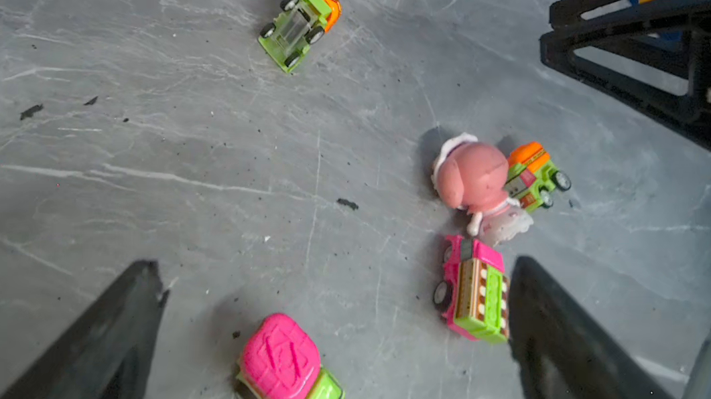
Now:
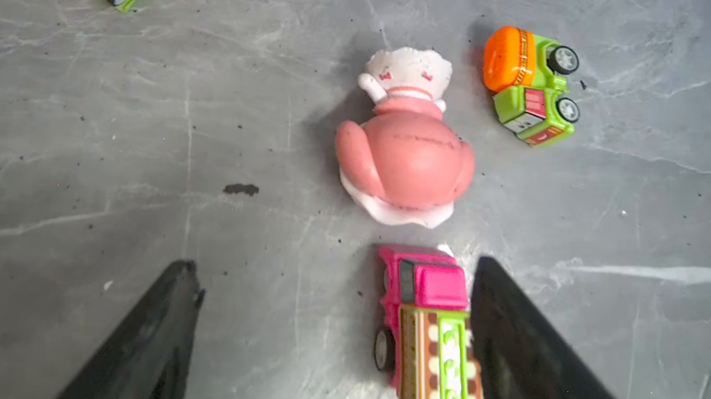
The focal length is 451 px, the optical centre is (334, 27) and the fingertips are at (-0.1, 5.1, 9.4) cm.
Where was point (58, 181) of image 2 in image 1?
[243, 165]
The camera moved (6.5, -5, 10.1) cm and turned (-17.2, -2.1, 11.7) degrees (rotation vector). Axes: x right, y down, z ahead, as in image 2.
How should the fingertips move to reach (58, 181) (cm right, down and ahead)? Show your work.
Match in image 1: (243, 165)
Lens distortion: small
With the camera's turn undone = (243, 165) rotated by (17.2, 2.1, -11.7) degrees = (279, 39)
Shift in x = 279 - 58 = 221 px
Pixels from centre = 279 - 334 = -55 px
Depth = (focal length × move right - pixels from centre × move ahead) / shift = (451 × 6.5 - (-55) × 10.1) / 221 = (2931.5 - (-555.5)) / 221 = 3487 / 221 = 15.8 cm
Right of the camera ≈ -9.6 cm
Down from the camera ≈ 5.1 cm
From the fingertips = (right, down, depth) - fingertips = (-9.6, 5.1, 15.8) - (-0.1, 5.1, 9.4) = (-9.5, 0.0, 6.4) cm
Between the fingers? no
